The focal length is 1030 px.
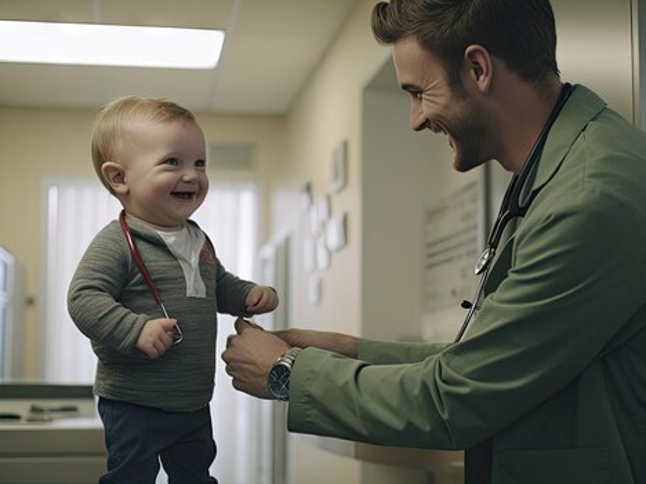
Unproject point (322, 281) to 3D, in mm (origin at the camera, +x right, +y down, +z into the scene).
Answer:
(-4, 196, 5040)

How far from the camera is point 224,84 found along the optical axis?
5.74m

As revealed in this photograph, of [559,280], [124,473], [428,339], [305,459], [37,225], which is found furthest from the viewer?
[37,225]

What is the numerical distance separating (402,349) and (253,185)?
16.3 feet

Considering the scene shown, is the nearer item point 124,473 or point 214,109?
point 124,473

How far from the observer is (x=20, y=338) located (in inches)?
242

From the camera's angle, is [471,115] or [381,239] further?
[381,239]

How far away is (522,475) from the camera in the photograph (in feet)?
3.89

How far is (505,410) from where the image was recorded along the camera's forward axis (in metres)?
1.16

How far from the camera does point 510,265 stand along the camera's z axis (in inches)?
50.4

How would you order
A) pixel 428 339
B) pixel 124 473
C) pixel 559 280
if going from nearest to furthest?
pixel 559 280
pixel 124 473
pixel 428 339

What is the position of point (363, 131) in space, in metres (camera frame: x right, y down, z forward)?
(0.17, -0.45, 4.23)

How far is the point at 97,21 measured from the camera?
4.47 meters

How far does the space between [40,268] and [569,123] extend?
5381 millimetres

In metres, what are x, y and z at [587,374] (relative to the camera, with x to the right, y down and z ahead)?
(0.30, 0.15, 1.17)

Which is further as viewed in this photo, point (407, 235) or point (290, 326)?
point (290, 326)

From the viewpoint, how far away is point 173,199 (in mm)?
1410

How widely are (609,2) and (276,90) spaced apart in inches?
159

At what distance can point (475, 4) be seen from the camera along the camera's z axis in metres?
1.30

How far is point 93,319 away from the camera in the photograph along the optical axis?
1285mm

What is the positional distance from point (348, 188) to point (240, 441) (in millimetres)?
2472

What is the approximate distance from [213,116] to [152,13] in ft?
6.96

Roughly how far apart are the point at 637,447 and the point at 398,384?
28cm
